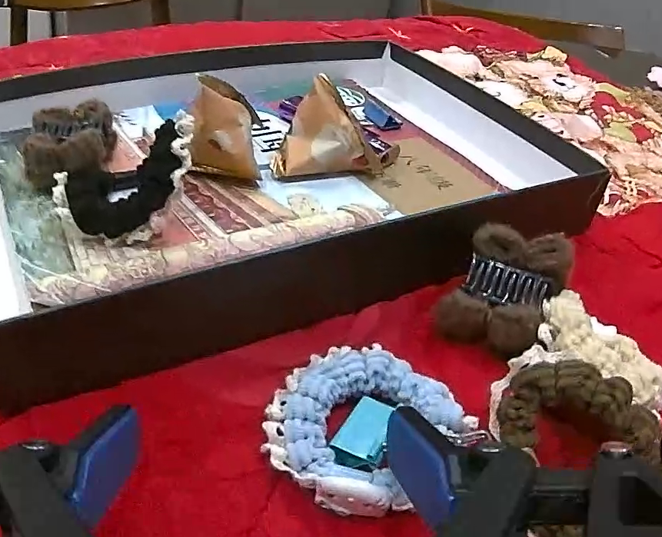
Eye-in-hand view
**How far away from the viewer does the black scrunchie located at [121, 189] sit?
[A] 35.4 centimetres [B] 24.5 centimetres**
B

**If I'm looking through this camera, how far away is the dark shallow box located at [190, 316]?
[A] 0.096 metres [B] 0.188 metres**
B

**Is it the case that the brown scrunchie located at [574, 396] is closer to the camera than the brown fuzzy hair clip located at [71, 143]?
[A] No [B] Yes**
B

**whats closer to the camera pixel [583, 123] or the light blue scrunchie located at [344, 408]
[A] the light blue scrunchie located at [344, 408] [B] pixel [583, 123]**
A

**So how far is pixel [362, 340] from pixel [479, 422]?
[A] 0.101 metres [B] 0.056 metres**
B

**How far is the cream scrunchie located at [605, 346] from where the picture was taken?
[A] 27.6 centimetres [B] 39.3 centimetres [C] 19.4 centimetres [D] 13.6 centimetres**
C

